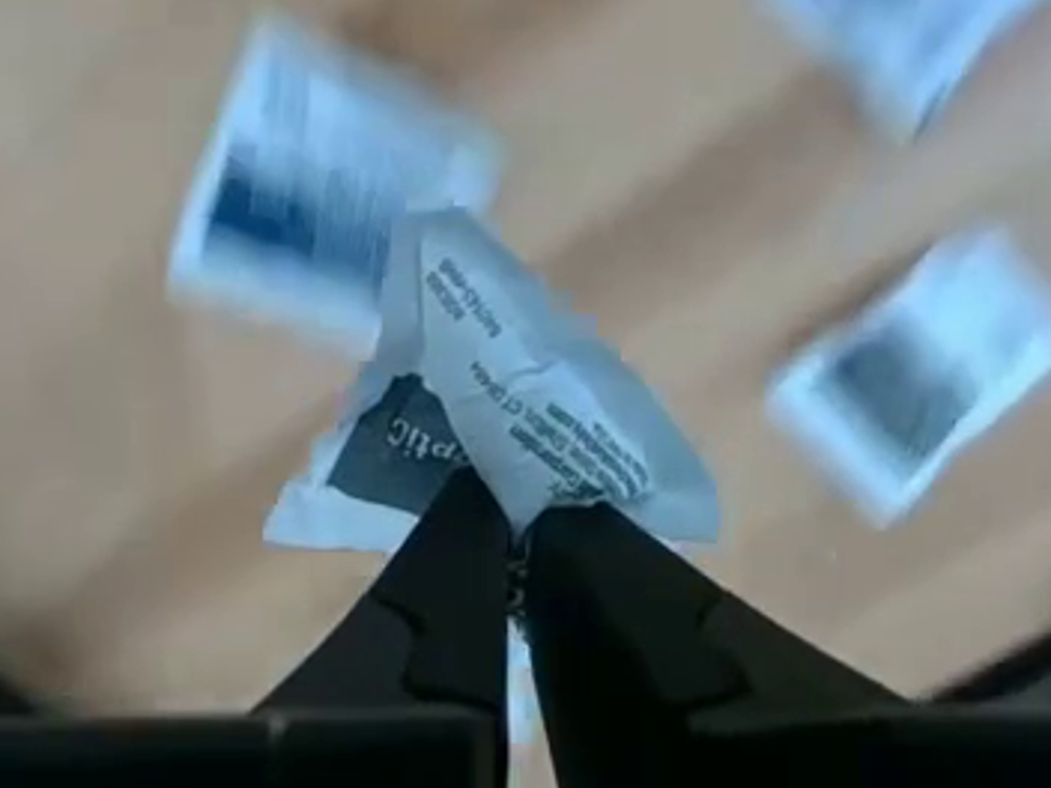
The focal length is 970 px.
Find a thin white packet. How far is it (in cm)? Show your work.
Position in the image: (900, 386)
Edges: (822, 462), (1031, 267)
Apparent size = √((1031 - 822)² + (462 - 267)²) = 286 px
Real size ≈ 5.9 cm
Depth = focal length · real size / apparent size = 970 · 5.9 / 286 = 20.0 cm
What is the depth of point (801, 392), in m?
0.21
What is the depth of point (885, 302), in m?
0.20
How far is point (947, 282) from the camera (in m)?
0.20
